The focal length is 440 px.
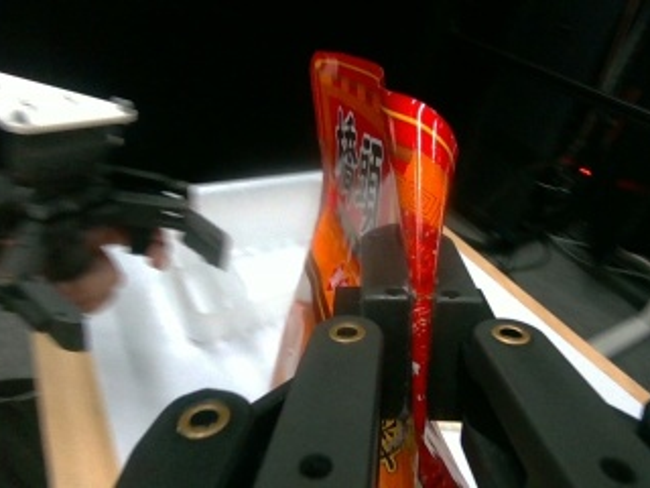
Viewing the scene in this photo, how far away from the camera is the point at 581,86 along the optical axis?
1.09 meters

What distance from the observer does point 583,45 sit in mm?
1348

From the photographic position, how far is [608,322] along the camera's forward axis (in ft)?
5.20

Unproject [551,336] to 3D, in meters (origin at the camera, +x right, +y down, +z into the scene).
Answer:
(0.288, 0.118, 0.539)

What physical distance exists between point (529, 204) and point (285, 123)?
40.09 inches

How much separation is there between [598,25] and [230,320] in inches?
58.30

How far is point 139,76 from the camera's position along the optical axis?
3.721ft

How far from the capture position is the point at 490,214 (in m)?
1.74

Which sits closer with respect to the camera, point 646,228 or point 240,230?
point 240,230

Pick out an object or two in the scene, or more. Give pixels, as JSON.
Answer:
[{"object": "bag", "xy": [376, 173]}]

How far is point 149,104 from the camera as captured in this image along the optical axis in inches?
46.46

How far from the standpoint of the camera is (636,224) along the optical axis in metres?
1.52

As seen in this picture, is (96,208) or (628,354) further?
(628,354)

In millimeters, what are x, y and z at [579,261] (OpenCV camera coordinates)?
(1149, 78, 1898)

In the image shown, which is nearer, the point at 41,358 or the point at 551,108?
the point at 41,358

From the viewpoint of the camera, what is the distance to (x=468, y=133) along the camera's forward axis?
167.1 centimetres

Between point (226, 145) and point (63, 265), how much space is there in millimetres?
1113

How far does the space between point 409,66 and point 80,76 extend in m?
1.00
